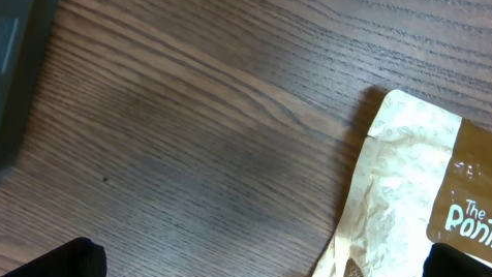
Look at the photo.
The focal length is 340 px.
(1) Does the TCP fall short of the tan Pantree snack bag at pixel (451, 186) after 0.17m along its heading?
Solution: No
(2) From the wrist camera, does the tan Pantree snack bag at pixel (451, 186) show up left or right of the gripper? Tell me briefly.
Solution: Right, that's it.
